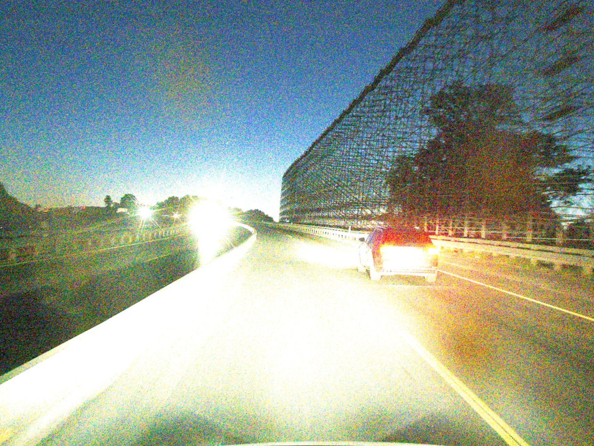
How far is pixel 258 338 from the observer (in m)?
8.10

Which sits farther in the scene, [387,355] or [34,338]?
[34,338]

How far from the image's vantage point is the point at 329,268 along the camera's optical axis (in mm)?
20191

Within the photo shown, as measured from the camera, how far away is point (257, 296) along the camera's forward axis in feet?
40.9

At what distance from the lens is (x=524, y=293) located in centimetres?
1438

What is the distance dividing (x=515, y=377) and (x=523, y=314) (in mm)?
4812

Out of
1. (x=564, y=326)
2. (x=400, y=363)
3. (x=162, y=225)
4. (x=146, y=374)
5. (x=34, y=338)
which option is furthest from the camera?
(x=162, y=225)

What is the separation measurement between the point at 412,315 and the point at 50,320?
5844 millimetres

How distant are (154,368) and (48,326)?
10.5 ft

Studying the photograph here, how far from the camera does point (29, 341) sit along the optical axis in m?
7.70

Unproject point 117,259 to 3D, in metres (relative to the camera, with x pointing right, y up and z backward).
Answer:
(-6.75, -1.29, -22.66)

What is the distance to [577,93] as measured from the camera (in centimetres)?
2931

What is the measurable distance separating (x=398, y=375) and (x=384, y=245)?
912 cm

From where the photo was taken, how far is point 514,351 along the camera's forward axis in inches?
297

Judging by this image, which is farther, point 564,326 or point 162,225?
point 162,225

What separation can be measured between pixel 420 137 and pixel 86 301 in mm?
45216

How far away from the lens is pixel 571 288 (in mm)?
15410

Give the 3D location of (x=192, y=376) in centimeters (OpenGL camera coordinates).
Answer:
(-106, -148, -612)

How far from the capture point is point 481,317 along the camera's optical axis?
10320 mm

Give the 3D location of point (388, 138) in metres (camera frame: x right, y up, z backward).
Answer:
(8.51, 7.47, -55.37)

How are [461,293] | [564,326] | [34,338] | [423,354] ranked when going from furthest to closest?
[461,293]
[564,326]
[34,338]
[423,354]

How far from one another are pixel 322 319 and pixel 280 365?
3.28m

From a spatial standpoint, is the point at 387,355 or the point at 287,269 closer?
the point at 387,355
